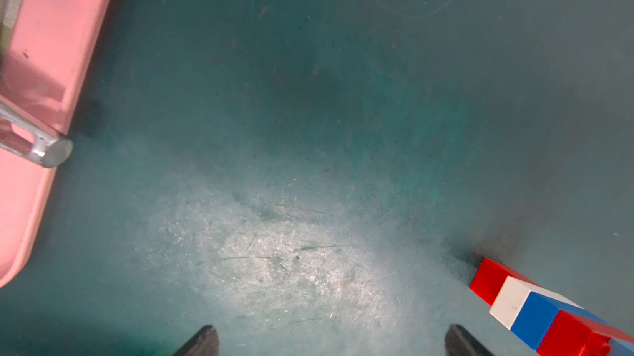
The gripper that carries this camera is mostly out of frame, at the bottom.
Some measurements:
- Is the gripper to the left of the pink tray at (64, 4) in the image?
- no
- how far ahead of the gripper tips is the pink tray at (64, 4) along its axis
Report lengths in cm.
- 9.4 cm
